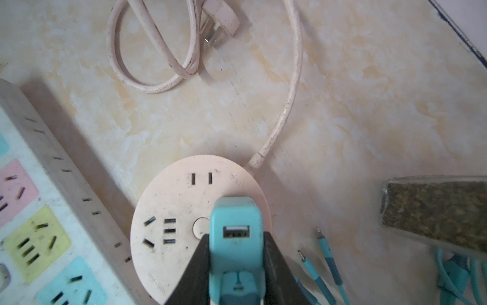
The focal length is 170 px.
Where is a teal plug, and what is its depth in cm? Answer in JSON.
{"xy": [235, 213], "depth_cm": 8.1}
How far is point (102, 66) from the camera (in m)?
0.175
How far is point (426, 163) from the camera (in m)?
0.166
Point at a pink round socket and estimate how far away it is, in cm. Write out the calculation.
Location: (171, 201)
Edge pixels: (132, 256), (252, 177)
Span in pixels = sqrt((252 - 132)^2 + (256 - 177)^2) = 144 px
Physical span: about 9.8 cm
Depth = focal length * physical span / span in pixels = 170 * 9.8 / 144 = 11.6 cm
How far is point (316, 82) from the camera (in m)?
0.179
